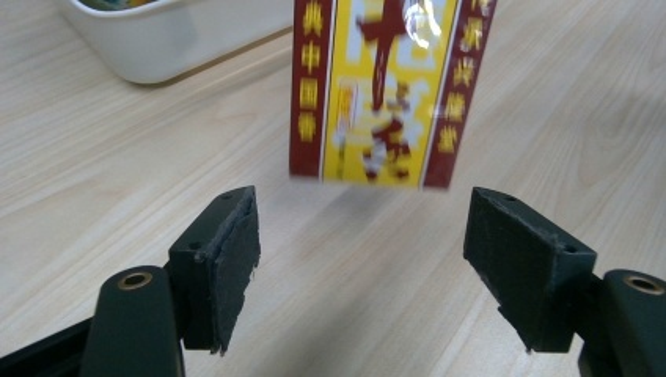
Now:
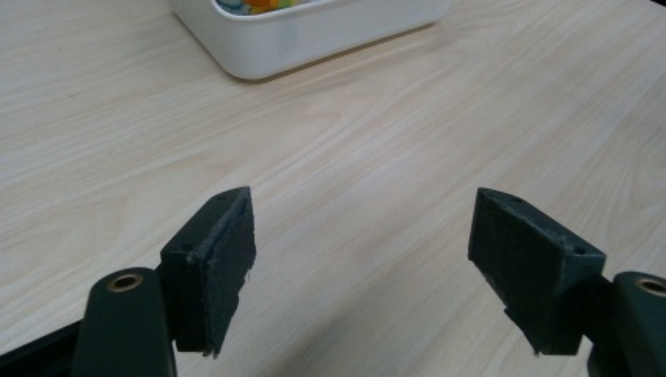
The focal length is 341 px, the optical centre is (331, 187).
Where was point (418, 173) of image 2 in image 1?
hidden
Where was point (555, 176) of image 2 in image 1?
[498, 159]
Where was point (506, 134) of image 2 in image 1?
hidden
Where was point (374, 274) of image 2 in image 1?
[291, 300]
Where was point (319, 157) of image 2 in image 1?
[231, 168]
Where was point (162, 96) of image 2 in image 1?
[45, 114]
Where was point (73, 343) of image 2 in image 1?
on the gripper
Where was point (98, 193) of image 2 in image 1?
out of view
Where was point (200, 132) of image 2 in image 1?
[90, 153]
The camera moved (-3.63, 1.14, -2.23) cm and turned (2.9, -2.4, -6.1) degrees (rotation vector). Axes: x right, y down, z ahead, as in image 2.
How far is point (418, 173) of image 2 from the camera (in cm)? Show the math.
Match in image 1: hidden, so can't triangulate
Depth by eye ≈ 20.2 cm
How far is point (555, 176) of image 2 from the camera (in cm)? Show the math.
Match in image 1: (498, 159)
Lens distortion: small
With the camera's turn undone = (498, 159) rotated by (-2.9, 2.4, 6.1) degrees = (517, 195)
Shift in x = 517 - 555 = -38 px
Pixels from centre = 517 - 331 = 186 px
Depth = (focal length × move right - pixels from centre × move ahead) / shift = (341 × (-3.63) - 186 × (-2.23)) / (-38) = (-1237.83 - (-414.78)) / (-38) = -823.05 / (-38) = 21.7 cm
